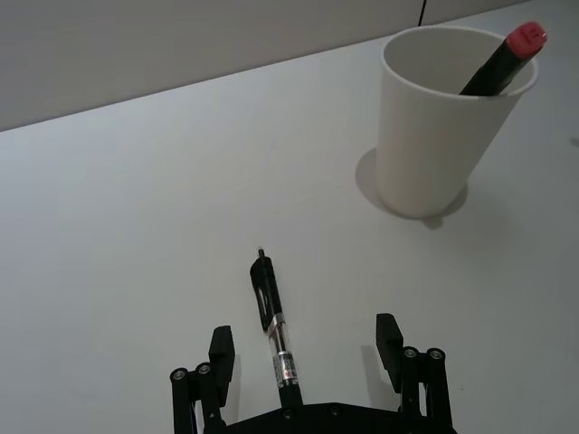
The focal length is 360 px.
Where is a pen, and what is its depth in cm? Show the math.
Position in the image: (262, 275)
Opposite edges: (263, 330), (285, 325)
Size in the image = sqrt((285 - 263)^2 + (330 - 325)^2) = 23 px
Real size ≈ 1.5 cm
Distance from the camera = focal length * real size / size in the image = 360 * 1.5 / 23 = 23.5 cm
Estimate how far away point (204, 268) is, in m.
0.248
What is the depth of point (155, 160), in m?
0.316
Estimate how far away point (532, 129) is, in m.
0.371
